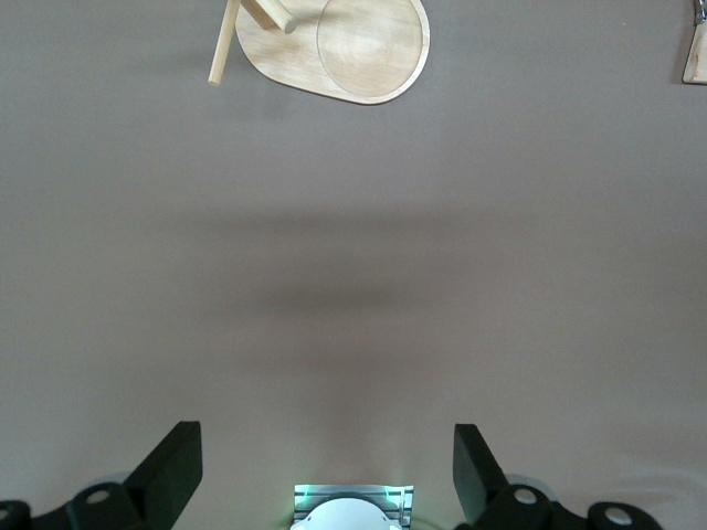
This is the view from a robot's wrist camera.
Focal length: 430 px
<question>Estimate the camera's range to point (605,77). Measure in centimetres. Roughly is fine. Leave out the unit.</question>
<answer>50</answer>
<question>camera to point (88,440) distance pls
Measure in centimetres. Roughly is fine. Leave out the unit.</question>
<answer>65</answer>
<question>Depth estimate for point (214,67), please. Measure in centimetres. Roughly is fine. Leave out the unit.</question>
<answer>35</answer>
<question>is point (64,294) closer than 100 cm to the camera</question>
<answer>yes</answer>
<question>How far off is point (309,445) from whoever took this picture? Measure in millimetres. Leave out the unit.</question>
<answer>669</answer>
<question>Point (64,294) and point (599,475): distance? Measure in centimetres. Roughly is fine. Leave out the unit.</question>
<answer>87</answer>
